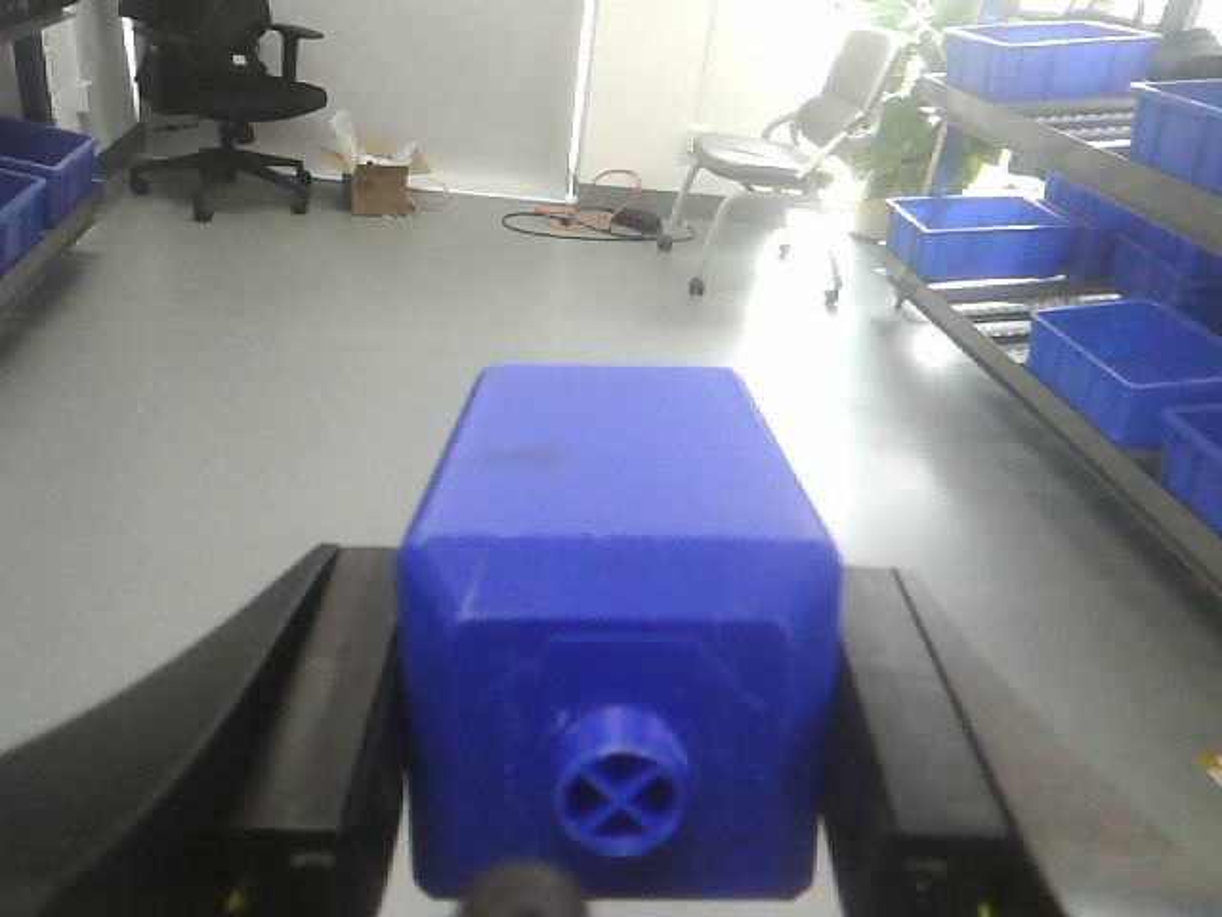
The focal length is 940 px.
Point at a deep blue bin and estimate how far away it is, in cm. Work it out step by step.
Pixel: (621, 564)
Edge pixels: (403, 632), (837, 632)
Size in pixels = 837 - 403 = 434 px
Real size ≈ 4.2 cm
Depth = focal length * real size / size in pixels = 940 * 4.2 / 434 = 9.1 cm
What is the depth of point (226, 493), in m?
1.83
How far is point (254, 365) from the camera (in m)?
2.31
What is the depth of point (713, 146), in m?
3.13
